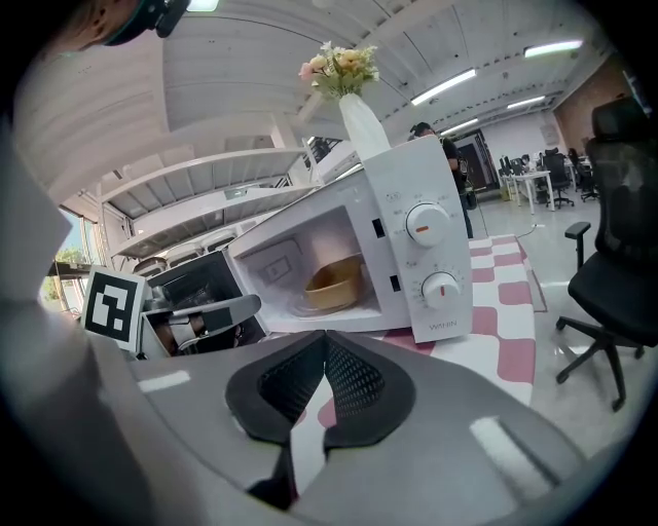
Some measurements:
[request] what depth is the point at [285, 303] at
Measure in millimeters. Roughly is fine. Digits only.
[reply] 407
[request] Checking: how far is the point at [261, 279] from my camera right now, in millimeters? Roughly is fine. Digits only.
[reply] 391
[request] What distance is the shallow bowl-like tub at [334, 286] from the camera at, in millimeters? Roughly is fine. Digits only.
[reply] 271
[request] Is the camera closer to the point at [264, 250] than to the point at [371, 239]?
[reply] no
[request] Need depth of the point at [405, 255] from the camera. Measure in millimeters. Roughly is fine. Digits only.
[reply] 155
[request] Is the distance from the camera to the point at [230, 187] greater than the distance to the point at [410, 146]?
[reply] yes
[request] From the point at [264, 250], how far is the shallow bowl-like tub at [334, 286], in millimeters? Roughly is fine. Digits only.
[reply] 248
